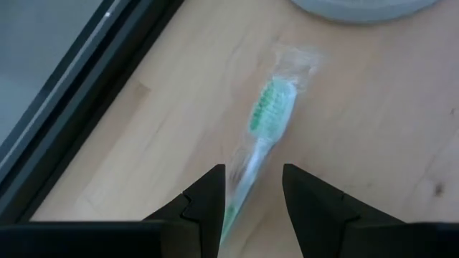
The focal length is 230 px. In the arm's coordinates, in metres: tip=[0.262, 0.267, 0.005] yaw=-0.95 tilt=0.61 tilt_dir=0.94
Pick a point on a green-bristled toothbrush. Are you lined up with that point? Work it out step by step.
Green-bristled toothbrush: pixel (267, 122)
Where the gripper would land if it went straight down: (255, 172)
Offset right in the image ≈ 0.008 m
Offset up in the image ≈ 0.025 m
Image right, in the arm's axes = (cos(yaw), sin(yaw)) = (cos(-0.95), sin(-0.95)) = (0.582, -0.813)
Image up, in the arm's axes = (-sin(yaw), cos(yaw)) = (0.813, 0.582)
Move = offset right × image right + offset up × image up = 0.008 × (0.582, -0.813) + 0.025 × (0.813, 0.582) = (0.025, 0.008) m
Target = tip + move = (0.262, 0.267) + (0.025, 0.008) = (0.287, 0.275) m
Distance to move = √(0.025² + 0.008²) = 0.026 m
Lined up (within 0.02 m)? 0.026 ≥ 0.02, so no
